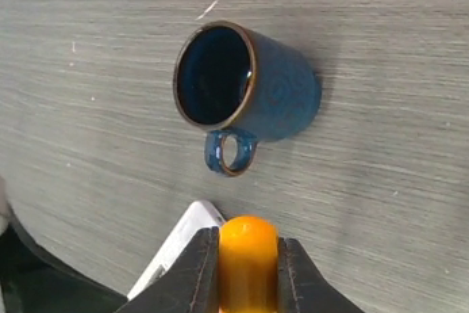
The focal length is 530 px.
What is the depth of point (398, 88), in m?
0.316
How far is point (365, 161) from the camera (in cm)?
32.7
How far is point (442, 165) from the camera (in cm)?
29.8
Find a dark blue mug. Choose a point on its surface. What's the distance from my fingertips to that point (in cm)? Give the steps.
Where the fingertips would meet: pixel (248, 245), depth ≈ 14.9 cm
Dark blue mug: pixel (222, 87), depth ≈ 34.3 cm
Forward = object depth − fingertip depth = 34.3 − 14.9 = 19.4 cm
Right of the fingertips ≈ -2.1 cm
Down from the fingertips ≈ -7.8 cm
Distance = √(forward² + right² + down²) = √(19.4² + (-2.1)² + (-7.8)²) = 21.0 cm
